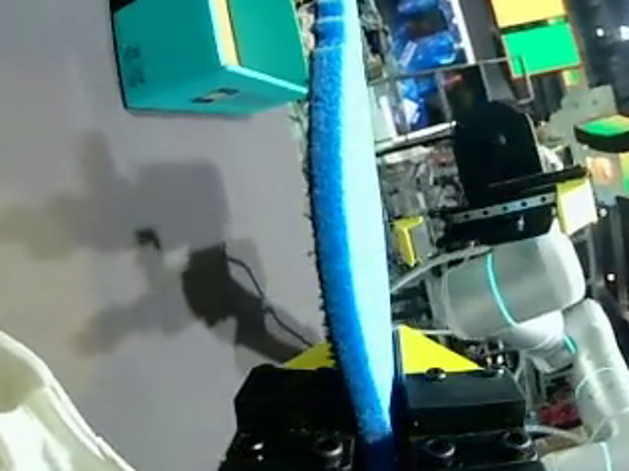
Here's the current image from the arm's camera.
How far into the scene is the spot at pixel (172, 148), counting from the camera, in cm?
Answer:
53.5 centimetres
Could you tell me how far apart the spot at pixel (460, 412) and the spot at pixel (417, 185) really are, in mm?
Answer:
2517 millimetres
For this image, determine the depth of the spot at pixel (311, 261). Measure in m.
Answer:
0.975 metres
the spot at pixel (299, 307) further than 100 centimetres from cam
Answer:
no
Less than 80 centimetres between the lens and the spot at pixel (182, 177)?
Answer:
yes
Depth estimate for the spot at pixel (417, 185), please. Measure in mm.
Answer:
2490 millimetres
